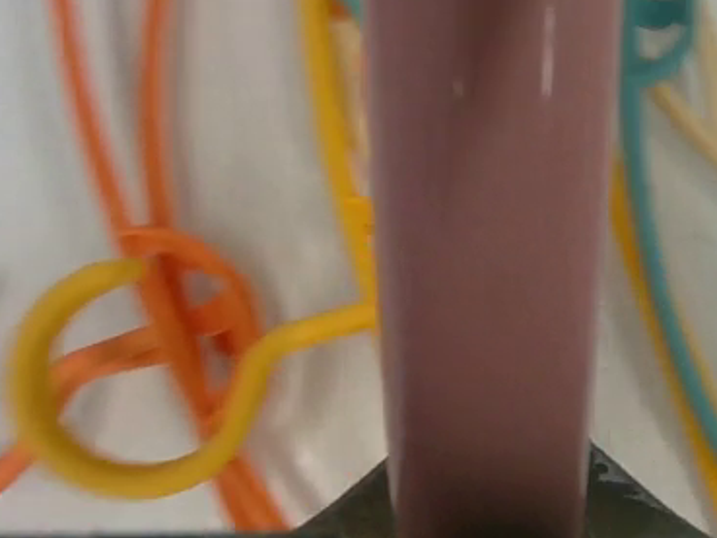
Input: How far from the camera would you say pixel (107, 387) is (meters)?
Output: 0.276 m
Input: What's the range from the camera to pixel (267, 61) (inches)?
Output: 11.4 in
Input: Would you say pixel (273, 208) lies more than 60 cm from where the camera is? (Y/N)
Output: N
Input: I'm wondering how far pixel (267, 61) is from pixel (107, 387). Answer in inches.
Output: 4.6 in
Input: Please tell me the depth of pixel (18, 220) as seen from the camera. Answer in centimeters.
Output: 28.7 cm
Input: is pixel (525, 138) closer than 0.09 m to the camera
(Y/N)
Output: Y
